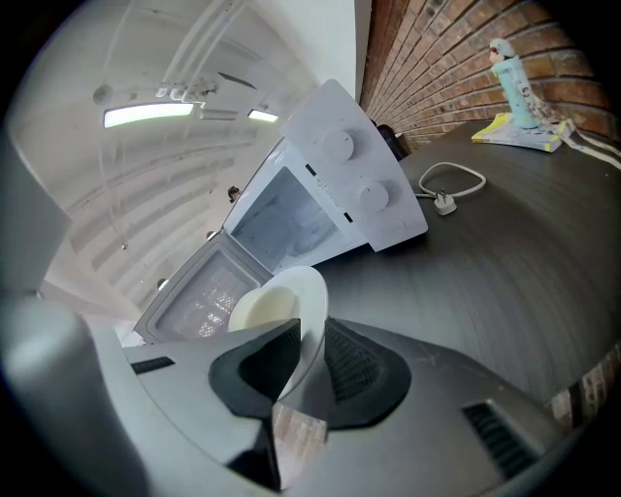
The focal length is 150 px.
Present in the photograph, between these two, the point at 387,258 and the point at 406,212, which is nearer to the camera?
the point at 406,212

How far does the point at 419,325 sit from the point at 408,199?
6.12 inches

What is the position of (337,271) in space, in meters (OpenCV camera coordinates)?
(0.053, 0.053, 0.307)

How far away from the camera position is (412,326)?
0.437 feet

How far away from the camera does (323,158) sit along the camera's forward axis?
0.565ft

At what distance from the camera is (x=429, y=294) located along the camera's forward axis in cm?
14.4

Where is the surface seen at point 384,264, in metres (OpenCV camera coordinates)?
(0.122, 0.030, 0.232)

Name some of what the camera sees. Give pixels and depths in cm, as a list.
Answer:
- plate (282, 302): 12.9 cm

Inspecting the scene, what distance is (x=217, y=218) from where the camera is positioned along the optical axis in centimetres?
454.0

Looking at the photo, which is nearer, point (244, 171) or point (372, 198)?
point (372, 198)

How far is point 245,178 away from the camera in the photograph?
4.518 meters

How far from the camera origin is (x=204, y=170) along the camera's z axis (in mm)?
3476

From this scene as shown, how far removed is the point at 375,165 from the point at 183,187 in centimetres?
509.6

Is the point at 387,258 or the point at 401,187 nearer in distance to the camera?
the point at 401,187

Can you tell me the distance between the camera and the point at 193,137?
2143mm

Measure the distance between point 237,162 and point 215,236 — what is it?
546.2 centimetres

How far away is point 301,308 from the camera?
124mm

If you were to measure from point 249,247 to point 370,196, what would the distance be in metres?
0.378
